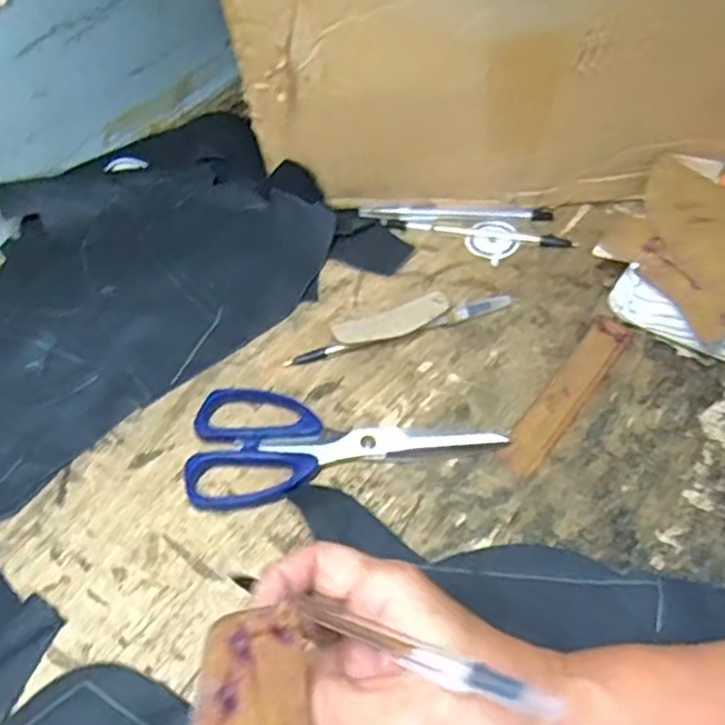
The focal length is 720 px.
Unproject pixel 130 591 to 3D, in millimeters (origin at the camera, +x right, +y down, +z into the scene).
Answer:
(-127, 125, 393)

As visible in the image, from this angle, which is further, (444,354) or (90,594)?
(444,354)

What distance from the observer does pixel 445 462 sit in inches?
16.69

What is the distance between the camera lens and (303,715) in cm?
25.3

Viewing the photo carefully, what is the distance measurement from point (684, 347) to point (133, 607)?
364mm

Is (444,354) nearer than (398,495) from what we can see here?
No

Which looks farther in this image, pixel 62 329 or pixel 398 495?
pixel 62 329

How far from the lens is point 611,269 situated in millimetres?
501

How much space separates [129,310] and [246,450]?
15.5 cm

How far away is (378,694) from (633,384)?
0.275 m

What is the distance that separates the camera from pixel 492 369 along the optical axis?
0.462 metres

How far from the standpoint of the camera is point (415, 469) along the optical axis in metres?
0.423

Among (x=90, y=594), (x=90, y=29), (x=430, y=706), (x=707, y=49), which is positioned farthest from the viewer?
(x=90, y=29)

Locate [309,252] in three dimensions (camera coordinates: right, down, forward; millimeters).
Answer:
(-40, -82, 536)

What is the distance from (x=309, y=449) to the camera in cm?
42.9

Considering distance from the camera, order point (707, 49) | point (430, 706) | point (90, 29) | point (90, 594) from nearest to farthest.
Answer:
1. point (430, 706)
2. point (90, 594)
3. point (707, 49)
4. point (90, 29)

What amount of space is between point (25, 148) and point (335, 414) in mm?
348

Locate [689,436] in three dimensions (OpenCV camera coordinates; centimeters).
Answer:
(19.2, 4.3, 42.0)

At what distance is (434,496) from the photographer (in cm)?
41.2

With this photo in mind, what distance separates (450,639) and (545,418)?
0.209m

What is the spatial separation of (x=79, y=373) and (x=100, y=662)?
7.58 inches

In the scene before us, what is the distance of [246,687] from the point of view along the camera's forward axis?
0.788ft

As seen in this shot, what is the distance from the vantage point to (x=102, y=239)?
55.6 cm
